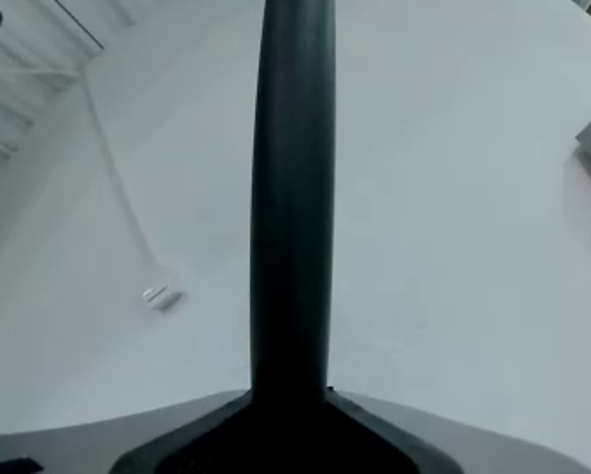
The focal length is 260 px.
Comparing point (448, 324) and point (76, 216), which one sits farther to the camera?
point (76, 216)

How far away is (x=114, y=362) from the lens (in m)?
0.57

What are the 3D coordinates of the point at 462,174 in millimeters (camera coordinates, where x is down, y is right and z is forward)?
(-147, 378, 538)

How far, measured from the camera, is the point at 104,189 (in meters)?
0.72

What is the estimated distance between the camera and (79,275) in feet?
2.17

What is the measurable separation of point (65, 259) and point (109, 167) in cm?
33.2

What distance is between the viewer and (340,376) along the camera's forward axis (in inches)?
19.04

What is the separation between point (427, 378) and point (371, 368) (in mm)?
117

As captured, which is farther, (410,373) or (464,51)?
(464,51)

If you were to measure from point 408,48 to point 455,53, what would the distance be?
0.14 metres

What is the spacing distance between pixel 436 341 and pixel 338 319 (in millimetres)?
205

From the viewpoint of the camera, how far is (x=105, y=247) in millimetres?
663

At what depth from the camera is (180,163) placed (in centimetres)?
67.6

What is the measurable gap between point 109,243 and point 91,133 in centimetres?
47.7

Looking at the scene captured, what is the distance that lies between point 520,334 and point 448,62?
0.72 metres

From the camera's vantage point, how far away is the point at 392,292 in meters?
0.51

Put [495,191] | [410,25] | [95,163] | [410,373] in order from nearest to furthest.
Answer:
[410,373], [495,191], [410,25], [95,163]

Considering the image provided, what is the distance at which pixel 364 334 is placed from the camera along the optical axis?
19.55 inches

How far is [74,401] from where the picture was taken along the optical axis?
22.30 inches

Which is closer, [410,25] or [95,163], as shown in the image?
[410,25]

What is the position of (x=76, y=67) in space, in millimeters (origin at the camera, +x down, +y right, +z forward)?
(-843, -1055, 946)

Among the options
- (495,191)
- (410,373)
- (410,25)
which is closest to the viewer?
(410,373)

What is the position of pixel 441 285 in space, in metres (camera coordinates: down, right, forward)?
(0.097, 0.298, 0.492)
